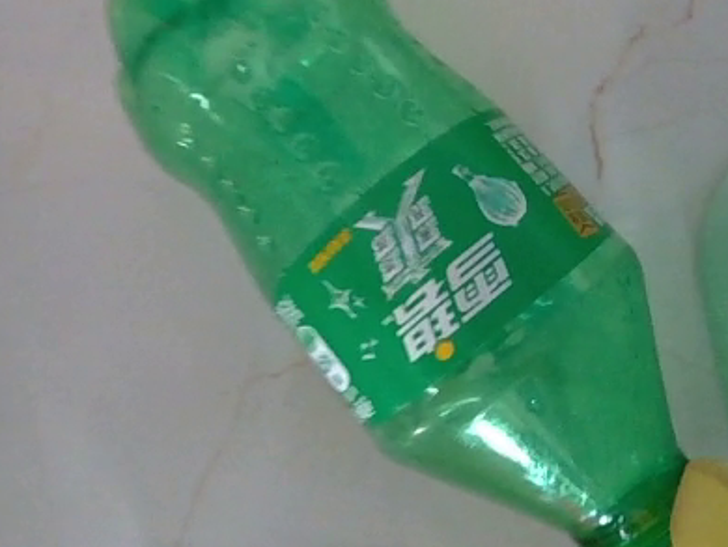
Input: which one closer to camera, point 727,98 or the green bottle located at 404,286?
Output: green bottle located at 404,286
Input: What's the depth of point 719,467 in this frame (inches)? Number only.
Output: 3.6
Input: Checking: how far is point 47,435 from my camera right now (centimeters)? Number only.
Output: 19.7
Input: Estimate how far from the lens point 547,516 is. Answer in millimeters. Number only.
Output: 136
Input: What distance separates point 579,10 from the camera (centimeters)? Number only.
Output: 17.7
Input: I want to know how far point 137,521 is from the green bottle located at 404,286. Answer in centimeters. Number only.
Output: 11.5
